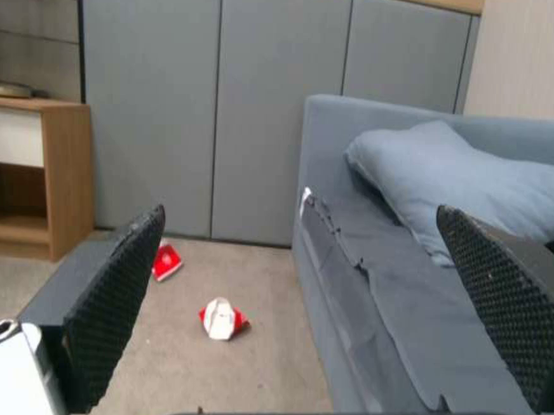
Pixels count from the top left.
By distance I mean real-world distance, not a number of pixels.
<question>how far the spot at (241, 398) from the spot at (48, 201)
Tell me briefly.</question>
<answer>The distance is about 915mm.</answer>
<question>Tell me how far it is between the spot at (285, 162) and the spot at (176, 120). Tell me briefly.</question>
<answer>My estimate is 539mm.</answer>
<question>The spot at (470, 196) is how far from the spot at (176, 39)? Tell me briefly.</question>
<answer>I'd say 1222mm.</answer>
